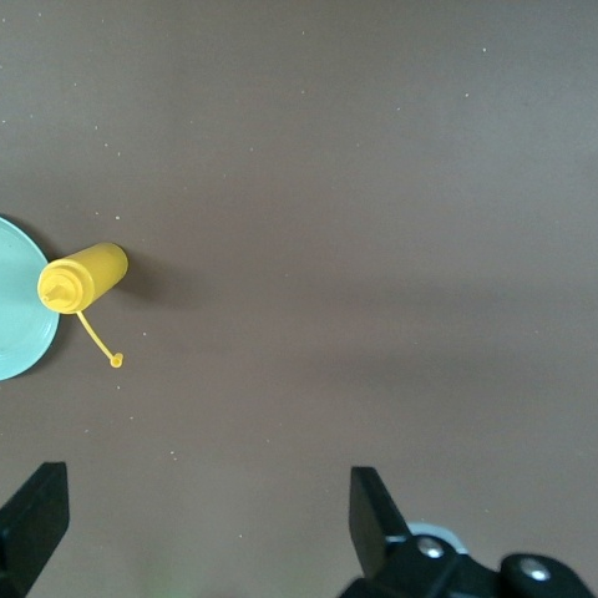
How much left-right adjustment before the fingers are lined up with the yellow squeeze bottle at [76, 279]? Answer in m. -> 0.125 m to the left
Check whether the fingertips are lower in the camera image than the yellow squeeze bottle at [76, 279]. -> yes
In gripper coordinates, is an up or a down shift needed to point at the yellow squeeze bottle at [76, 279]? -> up
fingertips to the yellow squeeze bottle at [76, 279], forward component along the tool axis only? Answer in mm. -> around 240 mm
